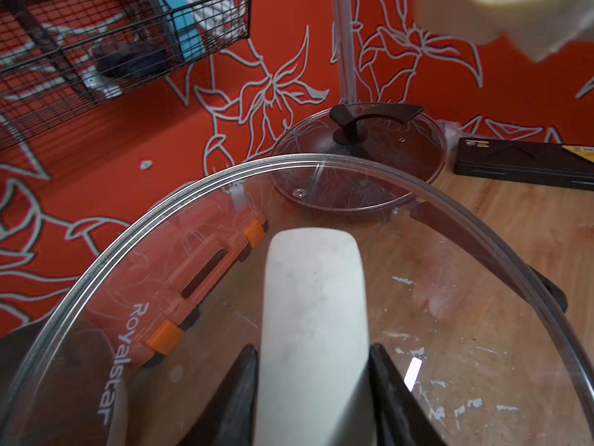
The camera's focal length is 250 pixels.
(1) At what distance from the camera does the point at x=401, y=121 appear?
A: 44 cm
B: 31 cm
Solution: B: 31 cm
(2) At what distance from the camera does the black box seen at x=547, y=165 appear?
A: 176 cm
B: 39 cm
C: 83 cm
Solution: B: 39 cm
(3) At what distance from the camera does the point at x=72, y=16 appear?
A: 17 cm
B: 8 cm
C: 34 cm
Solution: C: 34 cm
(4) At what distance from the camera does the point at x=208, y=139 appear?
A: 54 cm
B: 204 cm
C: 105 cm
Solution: A: 54 cm
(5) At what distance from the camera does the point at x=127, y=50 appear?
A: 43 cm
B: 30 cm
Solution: B: 30 cm
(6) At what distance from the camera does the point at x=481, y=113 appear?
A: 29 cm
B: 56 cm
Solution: B: 56 cm
